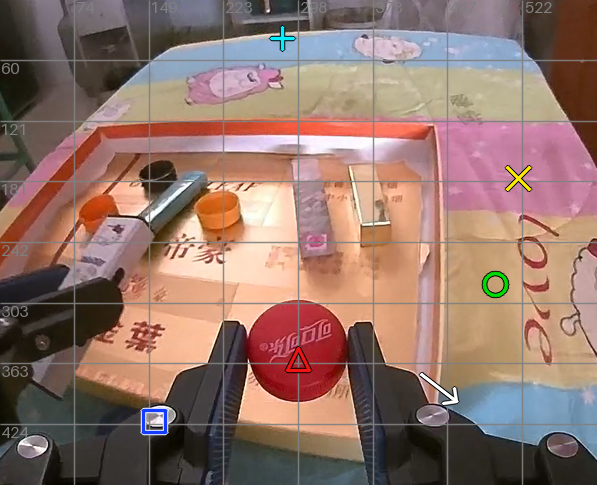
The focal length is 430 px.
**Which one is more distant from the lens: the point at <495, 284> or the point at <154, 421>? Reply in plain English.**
Between the point at <495, 284> and the point at <154, 421>, the greater distance from the camera belongs to the point at <495, 284>.

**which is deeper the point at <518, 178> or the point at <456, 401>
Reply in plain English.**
Of the point at <518, 178> and the point at <456, 401>, the camera is farther from the point at <518, 178>.

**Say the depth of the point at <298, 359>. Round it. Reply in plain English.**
The point at <298, 359> is at a depth of 5 in.

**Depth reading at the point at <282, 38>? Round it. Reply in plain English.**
The depth of the point at <282, 38> is 22 in.

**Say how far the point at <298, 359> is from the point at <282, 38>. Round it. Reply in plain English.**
From the point at <298, 359> to the point at <282, 38> it is 22 in.

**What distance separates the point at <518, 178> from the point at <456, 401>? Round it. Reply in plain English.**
distance from the point at <518, 178> to the point at <456, 401> is roughly 7 in

